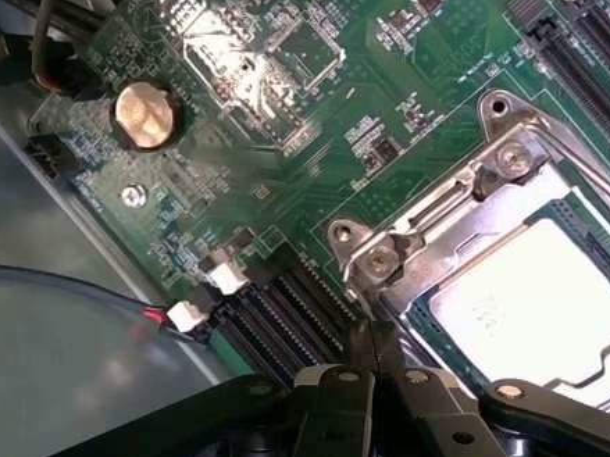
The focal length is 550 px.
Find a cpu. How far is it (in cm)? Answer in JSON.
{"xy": [537, 299], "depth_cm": 14.6}
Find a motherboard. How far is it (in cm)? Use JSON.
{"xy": [302, 63], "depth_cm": 15.6}
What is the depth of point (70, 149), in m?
0.18
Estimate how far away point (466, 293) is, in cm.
15.1
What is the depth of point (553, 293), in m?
0.14
